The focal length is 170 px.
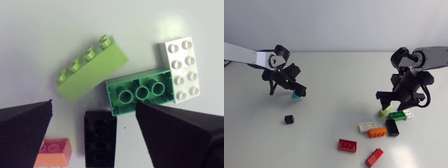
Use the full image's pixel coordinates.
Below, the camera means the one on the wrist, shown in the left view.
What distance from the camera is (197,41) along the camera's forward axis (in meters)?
0.168

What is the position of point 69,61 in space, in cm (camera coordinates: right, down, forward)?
(-4.3, -2.2, 16.3)

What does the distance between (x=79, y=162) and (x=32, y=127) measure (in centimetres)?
12.7

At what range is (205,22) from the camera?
0.164 meters

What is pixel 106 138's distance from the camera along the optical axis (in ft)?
0.523

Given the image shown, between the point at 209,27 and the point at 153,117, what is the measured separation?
143 millimetres

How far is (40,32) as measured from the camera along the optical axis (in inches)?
6.06

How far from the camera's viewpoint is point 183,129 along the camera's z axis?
67mm

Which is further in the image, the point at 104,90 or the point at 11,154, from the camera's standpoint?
the point at 104,90

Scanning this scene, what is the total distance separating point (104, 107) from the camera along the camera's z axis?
6.89 inches

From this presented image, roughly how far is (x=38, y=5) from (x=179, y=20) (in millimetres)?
153

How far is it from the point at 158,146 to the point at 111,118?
0.072 meters

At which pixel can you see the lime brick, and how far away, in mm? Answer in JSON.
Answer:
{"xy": [91, 68], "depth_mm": 137}

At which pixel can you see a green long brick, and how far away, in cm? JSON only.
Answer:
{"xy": [143, 91], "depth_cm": 15.7}

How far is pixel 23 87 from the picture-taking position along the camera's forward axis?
0.541ft

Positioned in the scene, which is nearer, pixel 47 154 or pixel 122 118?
pixel 47 154

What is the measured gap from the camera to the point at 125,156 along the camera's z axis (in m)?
0.191

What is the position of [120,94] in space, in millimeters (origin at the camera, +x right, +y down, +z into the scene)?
(8, 9, 152)

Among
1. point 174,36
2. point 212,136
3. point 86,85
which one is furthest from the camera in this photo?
point 174,36
